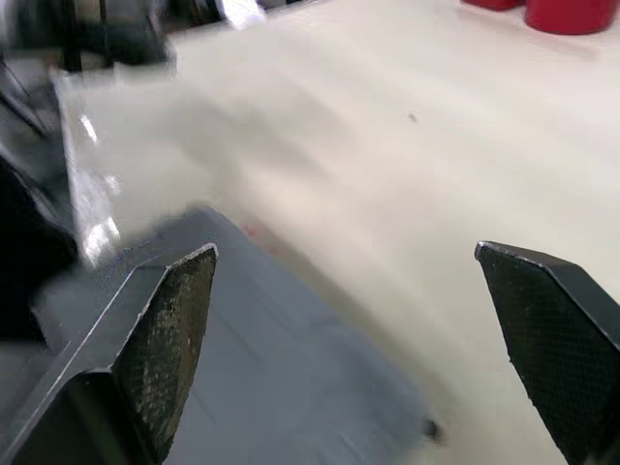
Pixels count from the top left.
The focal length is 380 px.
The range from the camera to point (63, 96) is 20.1 in.
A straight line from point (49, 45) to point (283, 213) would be 7.6 in long.
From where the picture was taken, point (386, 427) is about 6.6 in away.
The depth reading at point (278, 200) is 11.8 in.
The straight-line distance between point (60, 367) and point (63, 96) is 23.1 in.
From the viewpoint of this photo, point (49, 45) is 9.7 in away.
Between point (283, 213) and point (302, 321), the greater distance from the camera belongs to point (283, 213).
